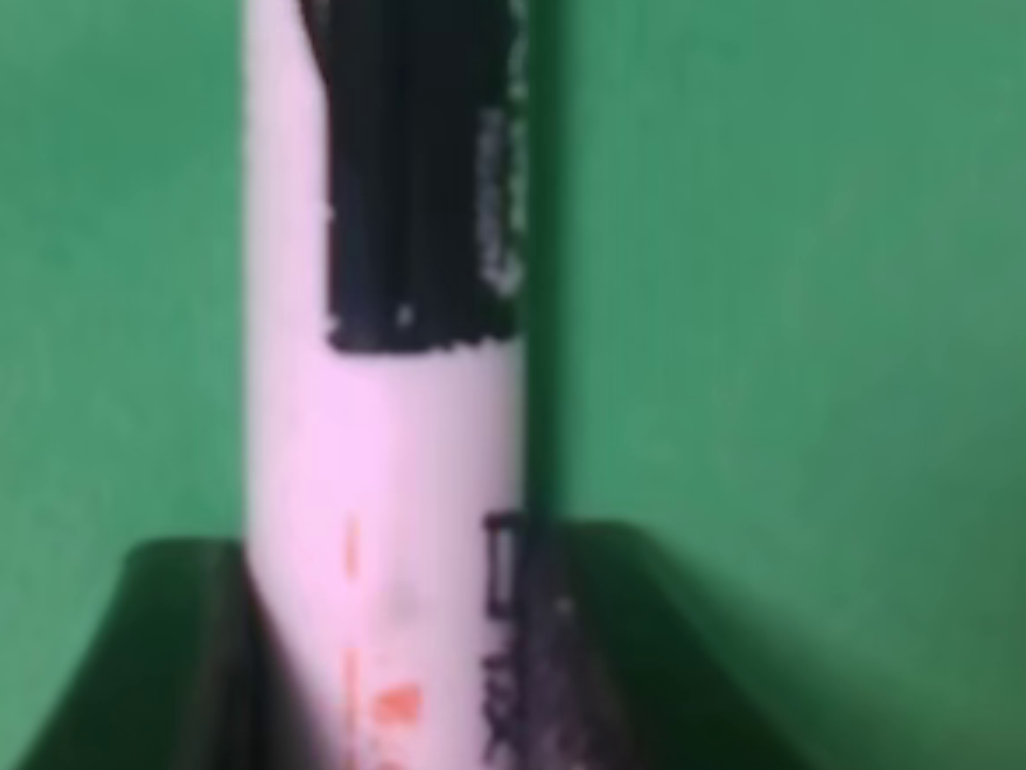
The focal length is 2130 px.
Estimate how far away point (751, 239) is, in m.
0.124
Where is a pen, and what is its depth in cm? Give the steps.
Location: (383, 127)
Edge pixels: (248, 88), (528, 86)
Span in pixels = sqrt((528 - 248)^2 + (88 - 86)^2) = 280 px
Real span: about 1.4 cm
Depth = focal length * real span / span in pixels = 2130 * 1.4 / 280 = 10.7 cm
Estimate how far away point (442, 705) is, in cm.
10.7
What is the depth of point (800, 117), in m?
0.123
